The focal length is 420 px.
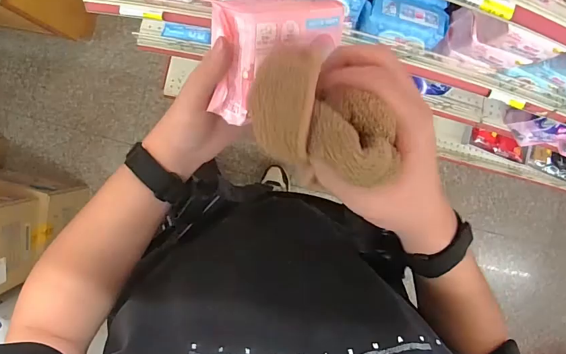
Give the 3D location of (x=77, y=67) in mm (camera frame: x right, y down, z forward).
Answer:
(-814, -431, 1473)

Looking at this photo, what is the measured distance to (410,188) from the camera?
0.273 m

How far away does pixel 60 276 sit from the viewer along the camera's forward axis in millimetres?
322

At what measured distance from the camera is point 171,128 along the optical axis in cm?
33.1

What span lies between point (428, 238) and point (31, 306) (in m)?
0.349

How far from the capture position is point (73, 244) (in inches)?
13.05

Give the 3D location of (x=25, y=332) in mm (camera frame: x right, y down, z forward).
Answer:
(-233, 147, 310)

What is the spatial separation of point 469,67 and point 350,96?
47.3 cm

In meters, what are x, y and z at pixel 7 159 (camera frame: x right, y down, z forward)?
(-1.127, -0.062, 1.441)

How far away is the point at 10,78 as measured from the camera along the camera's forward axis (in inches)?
56.11

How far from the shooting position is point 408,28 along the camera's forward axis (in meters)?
0.559

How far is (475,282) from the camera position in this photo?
0.340 meters

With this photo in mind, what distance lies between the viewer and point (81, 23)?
138.6 centimetres

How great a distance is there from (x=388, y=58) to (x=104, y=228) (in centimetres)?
26.3

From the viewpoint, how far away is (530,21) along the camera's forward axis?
34.8cm
